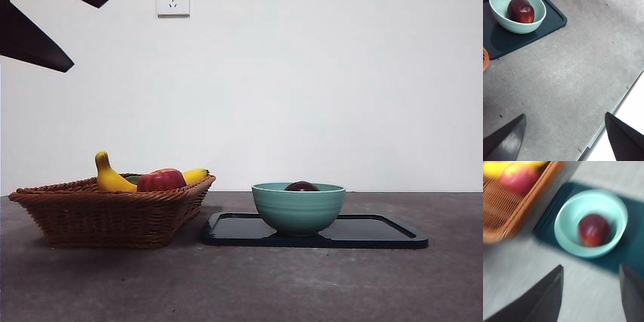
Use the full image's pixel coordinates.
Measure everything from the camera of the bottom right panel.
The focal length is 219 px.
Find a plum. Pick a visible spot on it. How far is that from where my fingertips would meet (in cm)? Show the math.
Where the fingertips would meet: pixel (592, 271), depth ~ 12.3 cm
Plum: pixel (594, 229), depth ~ 36.3 cm
Ahead = object depth - fingertip depth = 36.3 - 12.3 = 24.0 cm
Right of the fingertips ~ 0.5 cm
Down from the fingertips ~ -1.2 cm
Straight-line distance = sqrt(ahead**2 + right**2 + down**2) = sqrt(24.0**2 + 0.5**2 + (-1.2)**2) = 24.0 cm
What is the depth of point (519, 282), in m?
0.40
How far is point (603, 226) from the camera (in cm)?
36.8
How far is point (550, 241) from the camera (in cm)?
42.7
